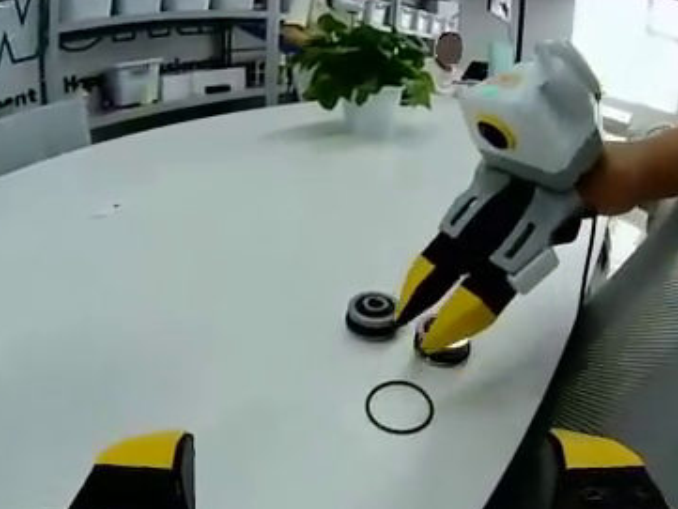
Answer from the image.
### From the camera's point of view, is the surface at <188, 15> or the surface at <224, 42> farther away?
The surface at <224, 42>, I'd say.

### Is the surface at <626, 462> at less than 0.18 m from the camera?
Yes

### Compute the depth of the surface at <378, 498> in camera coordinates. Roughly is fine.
The camera is 0.18 m from the surface at <378, 498>.

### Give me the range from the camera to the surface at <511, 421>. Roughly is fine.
Approximately 0.22 m.

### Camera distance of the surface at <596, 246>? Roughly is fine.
Roughly 0.44 m from the viewpoint.

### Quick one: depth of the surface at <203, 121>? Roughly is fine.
Approximately 1.17 m.

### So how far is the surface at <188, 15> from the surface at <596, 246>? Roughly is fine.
Approximately 2.34 m.

